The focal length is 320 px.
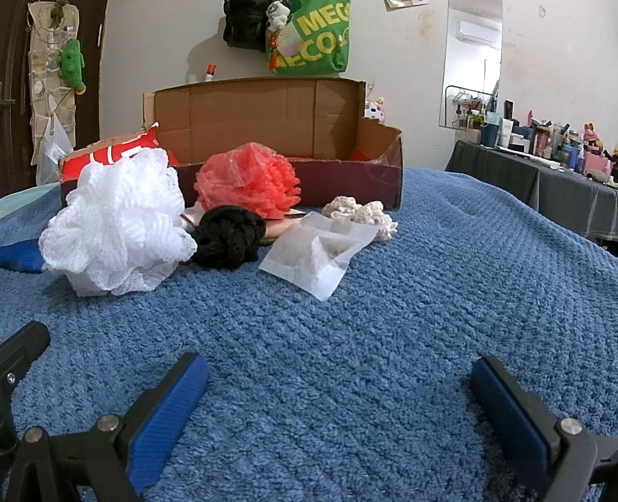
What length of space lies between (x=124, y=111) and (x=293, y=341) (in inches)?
68.14

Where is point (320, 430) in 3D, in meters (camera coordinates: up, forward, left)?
(-0.052, 0.082, -0.003)

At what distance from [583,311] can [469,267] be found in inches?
3.13

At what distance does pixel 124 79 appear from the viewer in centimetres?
125.7

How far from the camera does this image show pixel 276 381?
0.333ft

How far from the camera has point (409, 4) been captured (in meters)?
1.055

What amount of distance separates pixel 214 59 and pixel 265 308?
148.0 centimetres

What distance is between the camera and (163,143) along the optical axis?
1.605 feet

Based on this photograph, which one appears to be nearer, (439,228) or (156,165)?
(156,165)

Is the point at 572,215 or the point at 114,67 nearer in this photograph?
the point at 572,215

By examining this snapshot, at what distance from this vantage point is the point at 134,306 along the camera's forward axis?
0.459 ft

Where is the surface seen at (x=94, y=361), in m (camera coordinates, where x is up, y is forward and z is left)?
(-0.044, 0.103, 0.090)

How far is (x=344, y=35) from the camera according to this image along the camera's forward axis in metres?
1.059

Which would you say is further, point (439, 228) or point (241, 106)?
point (241, 106)

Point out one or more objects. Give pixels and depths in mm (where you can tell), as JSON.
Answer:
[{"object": "black bag", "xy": [246, 14], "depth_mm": 980}, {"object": "clear plastic pouch", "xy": [321, 254]}, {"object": "green tote bag", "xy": [311, 37], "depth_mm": 1035}, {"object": "red-orange mesh pouf", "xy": [249, 184]}, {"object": "black knotted yarn ball", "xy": [231, 238], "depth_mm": 172}]

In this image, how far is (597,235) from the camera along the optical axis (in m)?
0.748

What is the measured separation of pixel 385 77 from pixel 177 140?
1090mm

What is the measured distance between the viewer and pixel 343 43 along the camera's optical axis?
107.4cm
